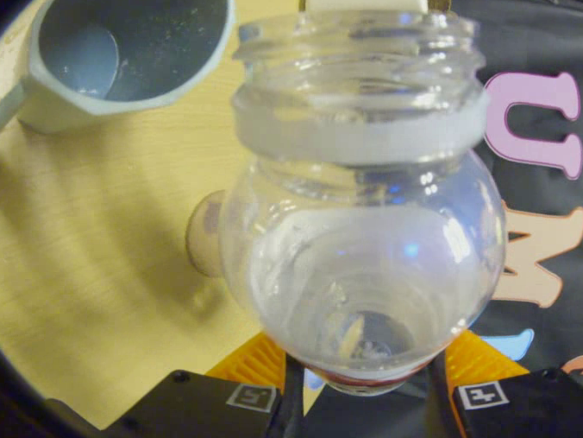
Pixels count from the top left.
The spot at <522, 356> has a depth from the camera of 605 mm.
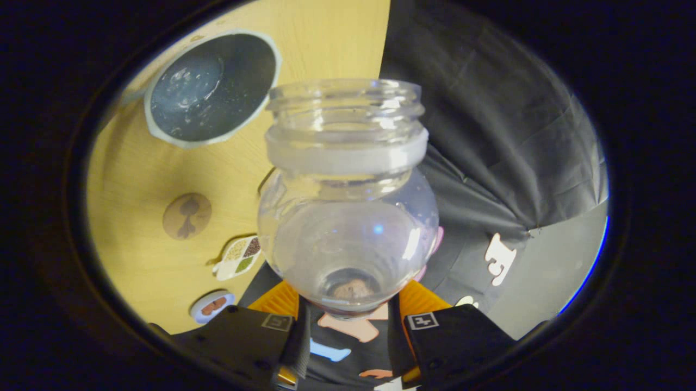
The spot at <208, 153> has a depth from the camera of 172 mm.
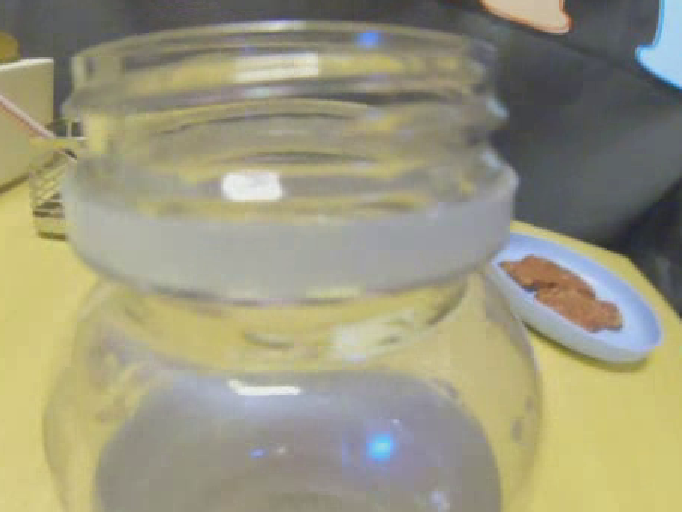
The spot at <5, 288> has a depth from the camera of 318 mm.
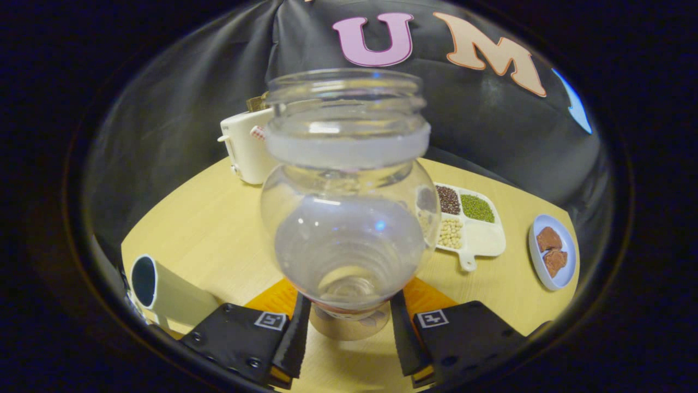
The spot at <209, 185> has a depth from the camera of 401 mm.
